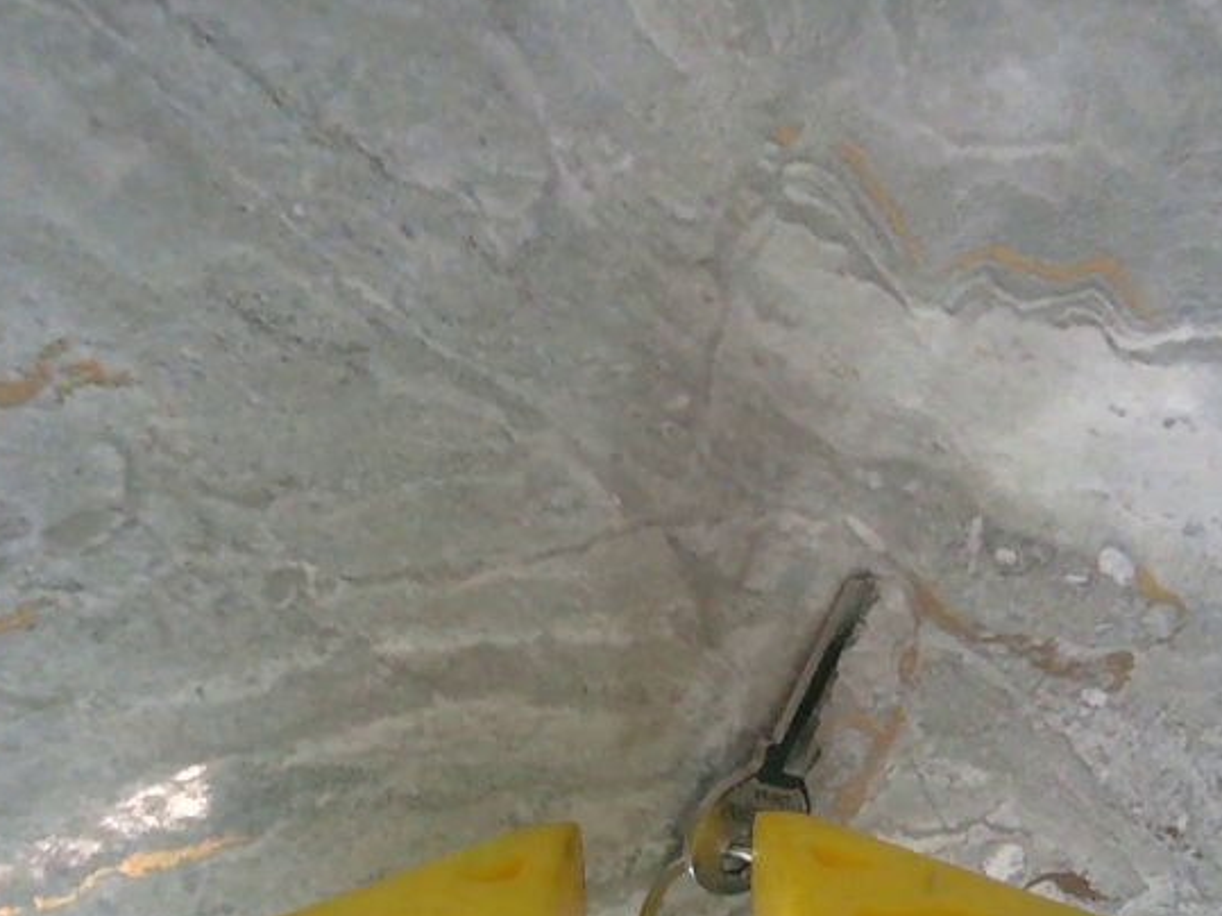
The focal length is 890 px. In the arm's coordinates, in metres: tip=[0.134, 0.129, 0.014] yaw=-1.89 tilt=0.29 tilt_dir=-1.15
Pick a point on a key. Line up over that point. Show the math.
Key: at (774, 781)
Spot straight below the gripper: (658, 826)
Error right in the picture ≈ 0.014 m
Error up in the picture ≈ 0.003 m
Picture right, in the arm's axes = (cos(yaw), sin(yaw)) = (cos(-1.89), sin(-1.89)) = (-0.314, -0.949)
Picture up, in the arm's axes = (-sin(yaw), cos(yaw)) = (0.949, -0.314)
Move = error right × picture right + error up × picture up = 0.014 × (-0.314, -0.949) + 0.003 × (0.949, -0.314) = (-0.002, -0.014) m
Goal = tip + move = (0.134, 0.129) + (-0.002, -0.014) = (0.132, 0.115) m
Length of the move = √((-0.002)² + (-0.014)²) = 0.014 m
Lined up before moving (within 0.02 m)? 0.014 < 0.02, so yes
